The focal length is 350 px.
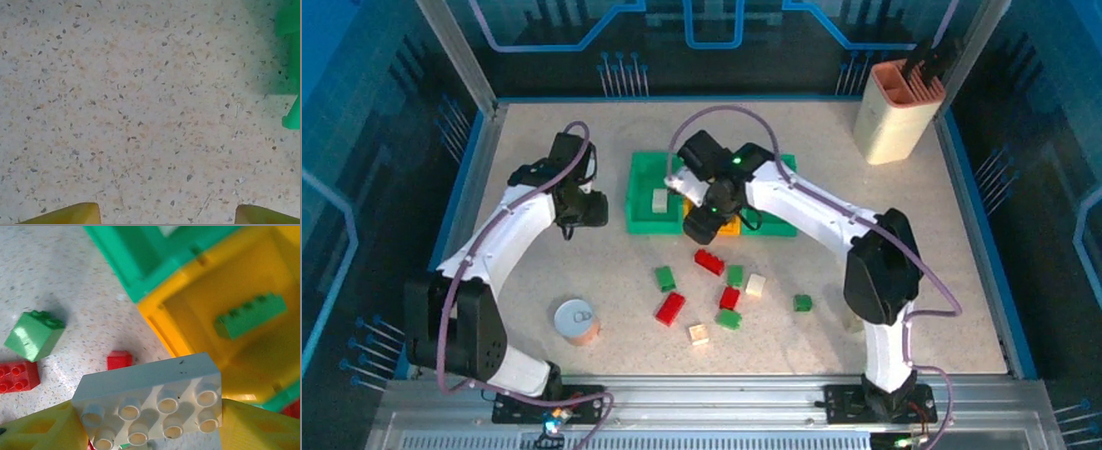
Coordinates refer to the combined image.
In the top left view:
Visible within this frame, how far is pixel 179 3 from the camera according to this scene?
0.661ft

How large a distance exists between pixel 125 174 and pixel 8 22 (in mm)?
115

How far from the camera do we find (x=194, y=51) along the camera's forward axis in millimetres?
204

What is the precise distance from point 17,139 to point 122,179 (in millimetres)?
68

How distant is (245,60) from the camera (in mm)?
204

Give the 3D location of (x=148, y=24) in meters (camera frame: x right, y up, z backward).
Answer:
(-0.001, 0.052, -0.204)

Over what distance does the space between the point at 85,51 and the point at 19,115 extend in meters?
0.06

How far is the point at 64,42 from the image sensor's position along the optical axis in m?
0.21

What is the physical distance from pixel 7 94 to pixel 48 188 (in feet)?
0.20

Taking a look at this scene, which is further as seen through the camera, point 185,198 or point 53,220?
point 185,198

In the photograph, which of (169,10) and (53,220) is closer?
(53,220)

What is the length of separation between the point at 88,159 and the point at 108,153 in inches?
0.49

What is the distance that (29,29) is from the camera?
20.7cm

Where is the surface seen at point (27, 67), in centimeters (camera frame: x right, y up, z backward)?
(-7.3, 2.7, -21.0)

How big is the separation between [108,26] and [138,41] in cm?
2.0

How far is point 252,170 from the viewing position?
21.1 centimetres

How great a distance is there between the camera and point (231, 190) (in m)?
0.21

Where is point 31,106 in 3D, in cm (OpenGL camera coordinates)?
(-7.1, 0.4, -21.3)

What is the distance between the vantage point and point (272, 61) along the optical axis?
20.3cm

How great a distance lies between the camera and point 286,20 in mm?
180
